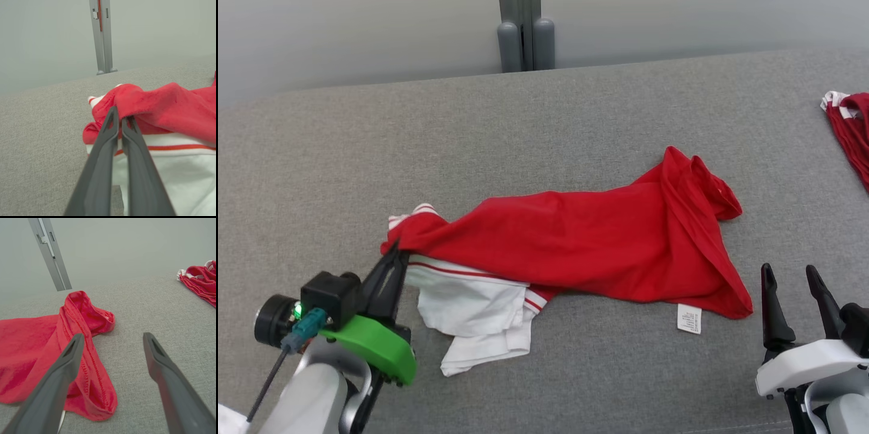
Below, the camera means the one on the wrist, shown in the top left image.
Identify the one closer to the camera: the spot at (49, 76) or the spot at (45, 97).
spot at (45, 97)
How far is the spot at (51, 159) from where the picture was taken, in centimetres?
20.8
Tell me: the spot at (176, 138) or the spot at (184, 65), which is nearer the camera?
spot at (176, 138)
